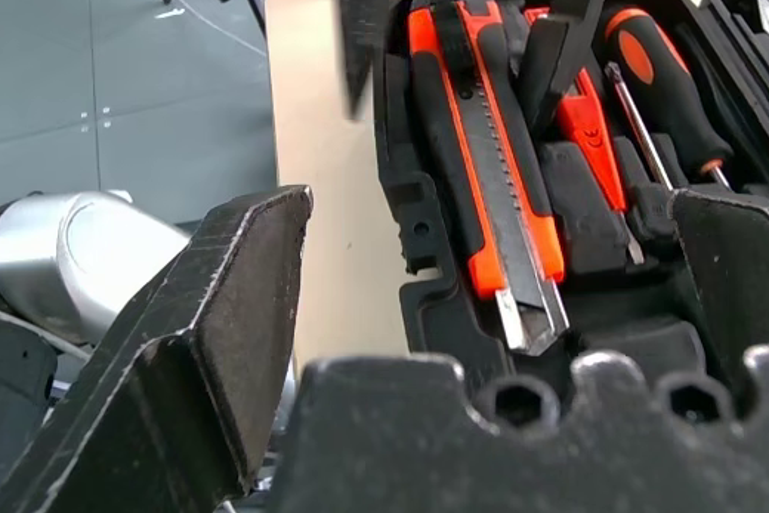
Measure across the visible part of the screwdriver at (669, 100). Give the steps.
Real size ≈ 2.3 cm
Opposite edges: (643, 116), (695, 85)
Size in the image = √((695 - 643)² + (116 - 85)²) = 61 px
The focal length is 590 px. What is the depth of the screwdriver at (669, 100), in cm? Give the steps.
Distance = focal length × real size / size in the image = 590 × 2.3 / 61 = 22.2 cm
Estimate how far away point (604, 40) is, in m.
0.258
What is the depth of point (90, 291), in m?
0.325
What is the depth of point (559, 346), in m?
0.174
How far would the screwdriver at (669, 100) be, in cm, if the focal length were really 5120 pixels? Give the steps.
Distance = focal length × real size / size in the image = 5120 × 2.3 / 61 = 193.0 cm
